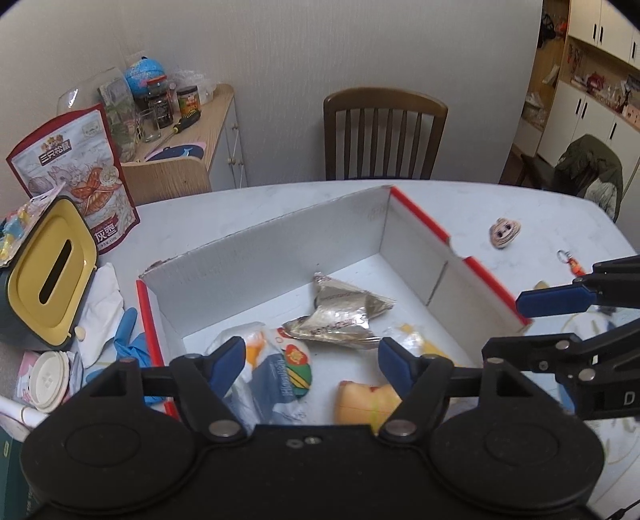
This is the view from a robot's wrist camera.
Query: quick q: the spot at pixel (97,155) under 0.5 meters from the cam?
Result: yes
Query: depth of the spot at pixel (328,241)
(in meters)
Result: 0.335 meters
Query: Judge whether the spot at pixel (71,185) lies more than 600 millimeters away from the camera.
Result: no
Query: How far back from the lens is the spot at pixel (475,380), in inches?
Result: 3.3 inches
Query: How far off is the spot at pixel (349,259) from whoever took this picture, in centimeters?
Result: 37.7 centimeters
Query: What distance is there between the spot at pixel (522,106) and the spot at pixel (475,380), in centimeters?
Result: 156.3 centimeters
